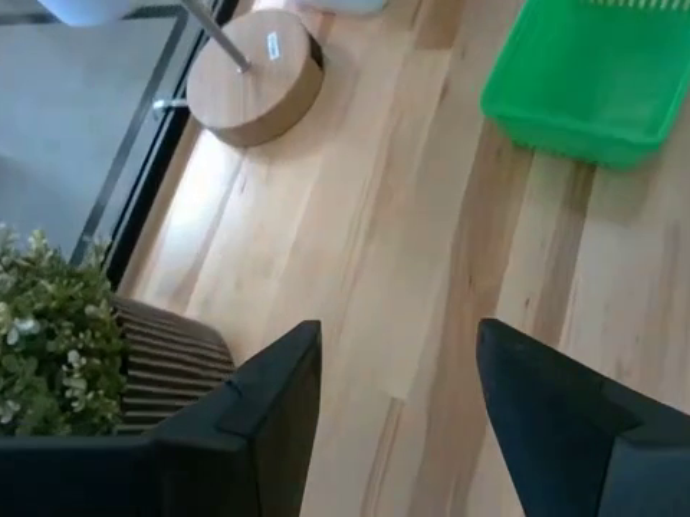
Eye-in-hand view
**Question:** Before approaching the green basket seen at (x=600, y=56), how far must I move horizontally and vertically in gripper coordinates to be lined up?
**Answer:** 0.172 m to the right, then 0.083 m up.

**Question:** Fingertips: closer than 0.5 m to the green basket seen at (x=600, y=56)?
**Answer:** Yes.

